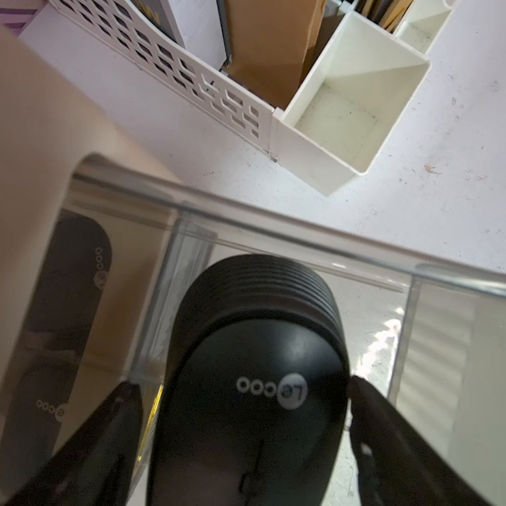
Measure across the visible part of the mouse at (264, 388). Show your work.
Real size ≈ 5.3 cm
Opposite edges: (166, 374), (346, 400)
Size in the image = sqrt((346 - 166)^2 + (400 - 374)^2) = 182 px
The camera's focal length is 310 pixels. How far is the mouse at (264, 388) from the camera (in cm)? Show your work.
Depth = focal length * real size / size in the image = 310 * 5.3 / 182 = 9.0 cm
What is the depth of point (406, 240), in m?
0.278
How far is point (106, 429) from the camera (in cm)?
7.7
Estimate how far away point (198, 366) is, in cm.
8.7
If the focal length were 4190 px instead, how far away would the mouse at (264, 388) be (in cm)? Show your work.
Depth = focal length * real size / size in the image = 4190 * 5.3 / 182 = 122.0 cm
